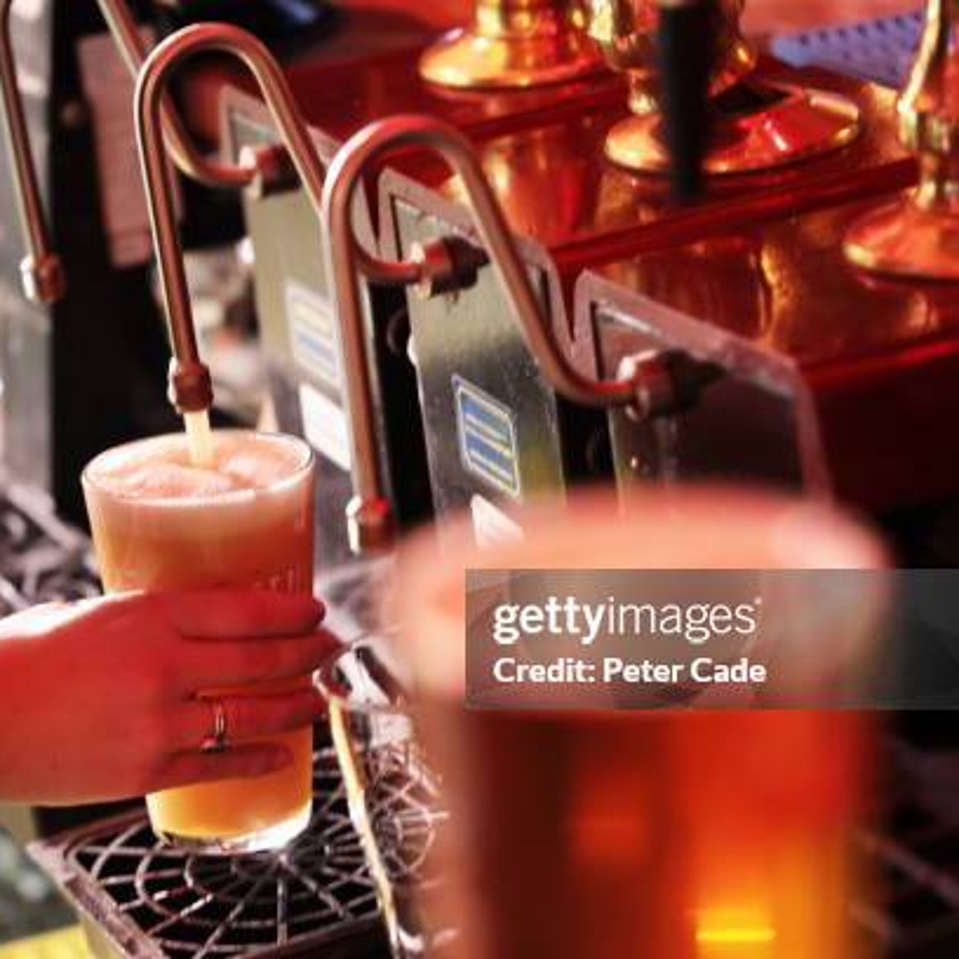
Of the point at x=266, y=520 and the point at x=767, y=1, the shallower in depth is the point at x=266, y=520.
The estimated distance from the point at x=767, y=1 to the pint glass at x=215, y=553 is 0.5 meters.
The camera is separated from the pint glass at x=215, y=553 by 1.4 meters.
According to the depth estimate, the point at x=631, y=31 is 1.4 meters from the camera.
